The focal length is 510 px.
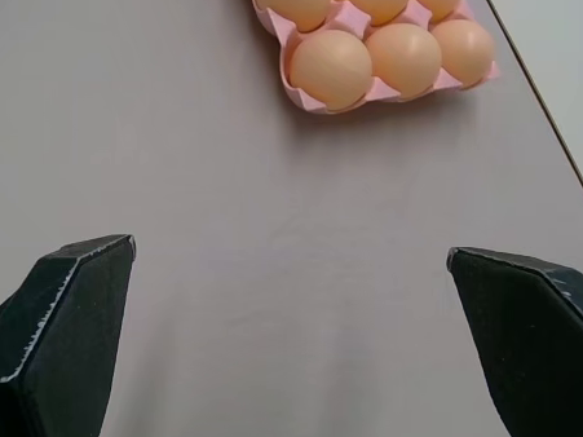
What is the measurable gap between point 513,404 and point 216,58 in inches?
8.91

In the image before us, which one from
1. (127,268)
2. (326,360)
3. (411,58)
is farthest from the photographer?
(411,58)

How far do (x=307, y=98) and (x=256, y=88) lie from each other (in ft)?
0.116

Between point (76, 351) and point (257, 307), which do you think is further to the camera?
point (257, 307)

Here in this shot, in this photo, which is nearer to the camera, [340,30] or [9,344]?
[9,344]

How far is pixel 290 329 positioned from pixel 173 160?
90mm

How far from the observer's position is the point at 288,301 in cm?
21.7

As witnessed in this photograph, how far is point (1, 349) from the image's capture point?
5.7 centimetres

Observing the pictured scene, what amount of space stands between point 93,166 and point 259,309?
93 millimetres

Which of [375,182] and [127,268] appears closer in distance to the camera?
[127,268]

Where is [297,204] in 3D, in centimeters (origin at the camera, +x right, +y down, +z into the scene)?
(0.3, -0.6, 24.1)

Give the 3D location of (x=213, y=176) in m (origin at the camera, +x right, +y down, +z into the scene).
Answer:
(-0.035, -0.019, 0.232)

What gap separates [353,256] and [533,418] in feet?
0.528

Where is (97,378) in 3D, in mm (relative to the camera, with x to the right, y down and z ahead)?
(-30, 25, 77)

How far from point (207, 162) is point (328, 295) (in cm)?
8.2

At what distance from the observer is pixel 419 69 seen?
0.262m

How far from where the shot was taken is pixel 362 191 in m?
0.256

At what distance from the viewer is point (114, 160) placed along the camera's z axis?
0.714ft

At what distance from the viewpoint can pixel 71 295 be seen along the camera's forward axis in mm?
68

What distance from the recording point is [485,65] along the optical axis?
0.286 metres

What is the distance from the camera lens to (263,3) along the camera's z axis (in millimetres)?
260

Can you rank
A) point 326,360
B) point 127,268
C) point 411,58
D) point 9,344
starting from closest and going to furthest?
1. point 9,344
2. point 127,268
3. point 326,360
4. point 411,58

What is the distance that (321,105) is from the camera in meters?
0.244
